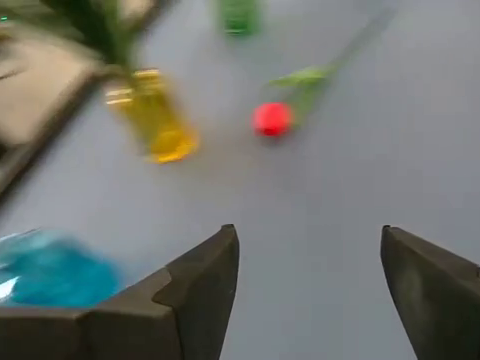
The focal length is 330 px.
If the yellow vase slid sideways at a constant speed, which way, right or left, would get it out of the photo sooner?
left
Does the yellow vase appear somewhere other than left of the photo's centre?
no
